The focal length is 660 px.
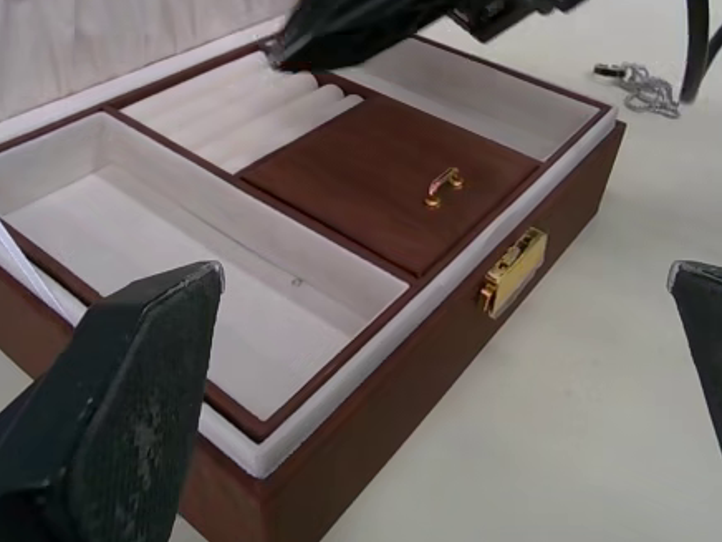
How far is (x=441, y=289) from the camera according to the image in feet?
0.64

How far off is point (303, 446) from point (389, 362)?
0.03m

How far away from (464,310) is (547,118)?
5.12 inches

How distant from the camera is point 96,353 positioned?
70 millimetres

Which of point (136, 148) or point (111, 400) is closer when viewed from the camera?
point (111, 400)

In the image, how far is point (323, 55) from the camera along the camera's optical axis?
228mm

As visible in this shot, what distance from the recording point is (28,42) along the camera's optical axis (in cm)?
25.0

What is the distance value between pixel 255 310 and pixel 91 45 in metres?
0.14

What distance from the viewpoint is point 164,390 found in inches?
3.14

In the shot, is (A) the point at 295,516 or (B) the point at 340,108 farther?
(B) the point at 340,108

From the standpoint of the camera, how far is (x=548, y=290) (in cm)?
27.5

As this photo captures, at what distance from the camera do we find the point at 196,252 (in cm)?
24.1

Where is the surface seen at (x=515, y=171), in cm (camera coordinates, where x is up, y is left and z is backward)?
(3.6, -5.6, -23.4)

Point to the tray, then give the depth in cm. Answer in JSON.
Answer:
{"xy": [310, 179], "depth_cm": 23.1}

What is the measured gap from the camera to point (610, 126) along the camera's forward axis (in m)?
0.27

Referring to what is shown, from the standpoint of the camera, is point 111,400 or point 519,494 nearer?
point 111,400

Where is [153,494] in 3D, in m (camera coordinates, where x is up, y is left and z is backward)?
(-0.025, 0.023, -0.076)

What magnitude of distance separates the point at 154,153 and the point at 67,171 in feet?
0.12
